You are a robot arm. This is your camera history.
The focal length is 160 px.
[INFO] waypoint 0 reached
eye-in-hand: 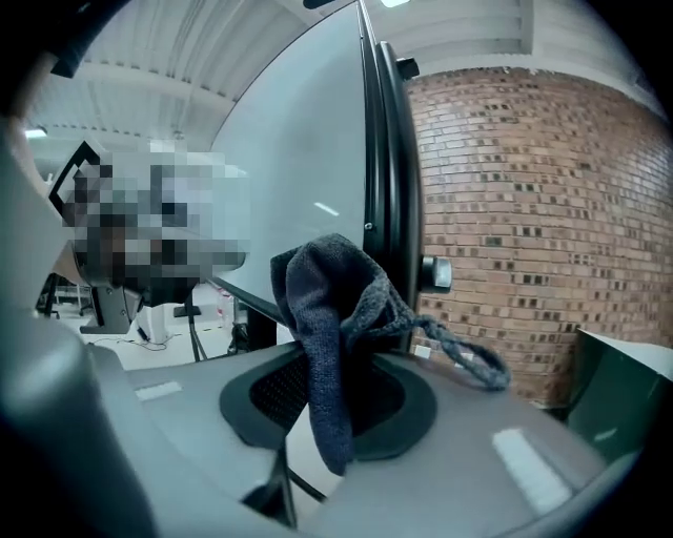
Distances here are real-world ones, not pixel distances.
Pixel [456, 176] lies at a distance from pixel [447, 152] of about 166 mm.
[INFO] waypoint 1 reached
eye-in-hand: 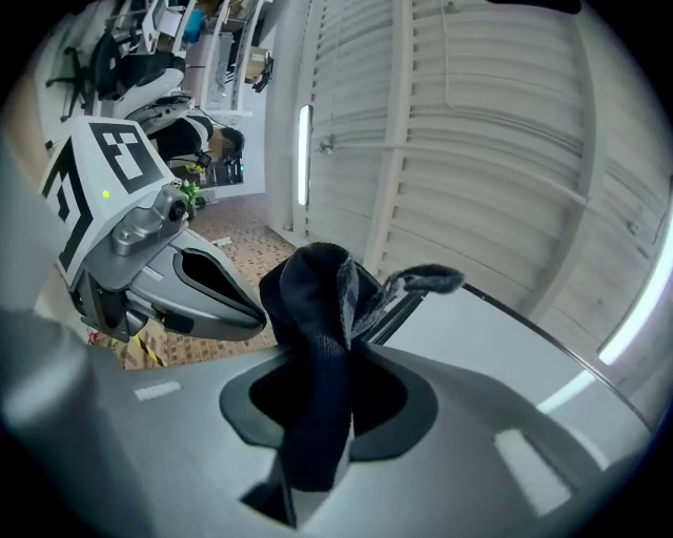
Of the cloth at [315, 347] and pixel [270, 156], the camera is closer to the cloth at [315, 347].
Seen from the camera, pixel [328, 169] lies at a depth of 1914 mm.
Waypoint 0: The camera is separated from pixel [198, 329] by 1255 mm.
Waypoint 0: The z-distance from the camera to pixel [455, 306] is 727 mm.
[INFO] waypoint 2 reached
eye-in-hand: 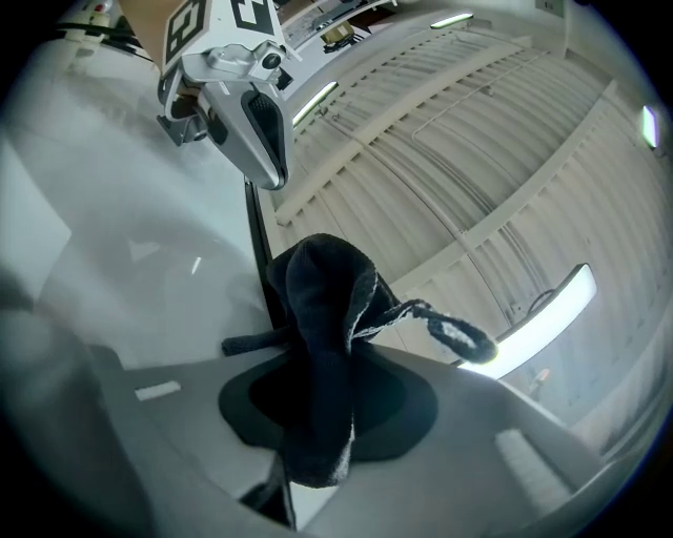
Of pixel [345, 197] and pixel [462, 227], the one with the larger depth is pixel [345, 197].
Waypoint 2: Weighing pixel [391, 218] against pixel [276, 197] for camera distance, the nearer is pixel [391, 218].
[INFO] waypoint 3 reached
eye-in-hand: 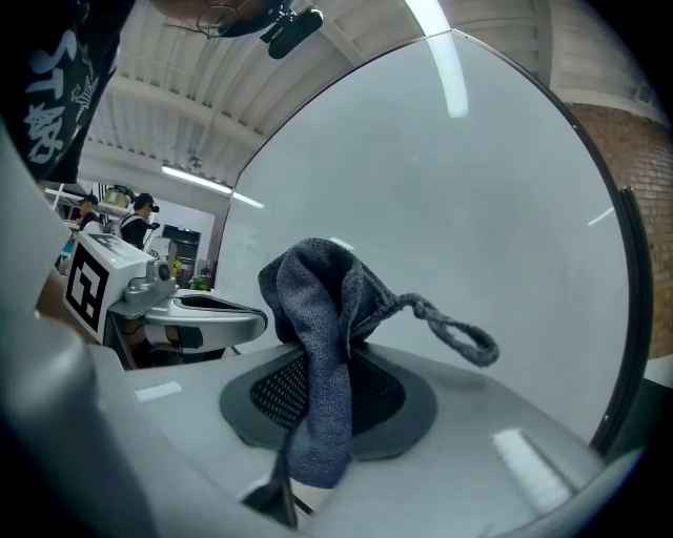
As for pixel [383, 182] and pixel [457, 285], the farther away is pixel [383, 182].
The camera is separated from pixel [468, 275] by 148 mm.
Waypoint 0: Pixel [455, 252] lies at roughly 736 mm from the camera.
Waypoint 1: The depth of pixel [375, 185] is 1497 mm.
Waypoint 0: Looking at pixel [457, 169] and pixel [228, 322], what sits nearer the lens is pixel [457, 169].
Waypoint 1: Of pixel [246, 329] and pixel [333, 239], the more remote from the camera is pixel [333, 239].
